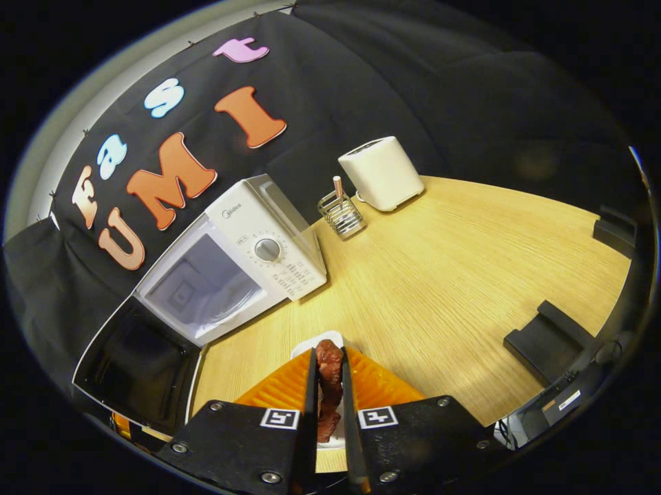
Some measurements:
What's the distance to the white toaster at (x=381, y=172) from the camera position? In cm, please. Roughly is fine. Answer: 40
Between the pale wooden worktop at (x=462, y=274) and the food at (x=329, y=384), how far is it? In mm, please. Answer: 212
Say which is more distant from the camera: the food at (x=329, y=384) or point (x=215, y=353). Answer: point (x=215, y=353)
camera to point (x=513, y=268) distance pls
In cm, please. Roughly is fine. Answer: 18
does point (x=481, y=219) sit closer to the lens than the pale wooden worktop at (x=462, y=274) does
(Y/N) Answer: N
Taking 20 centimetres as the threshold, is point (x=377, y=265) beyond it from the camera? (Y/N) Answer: Y
